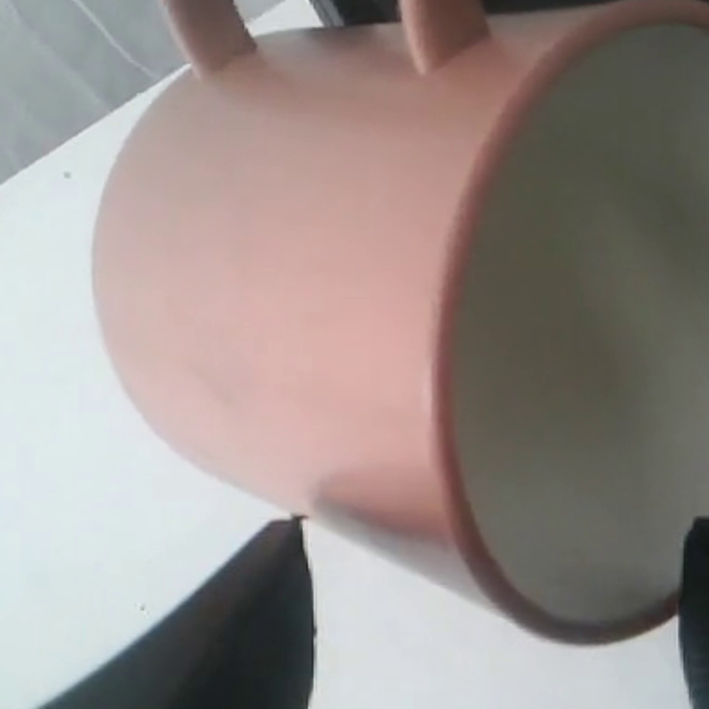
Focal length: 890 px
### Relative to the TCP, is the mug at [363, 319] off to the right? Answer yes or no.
No

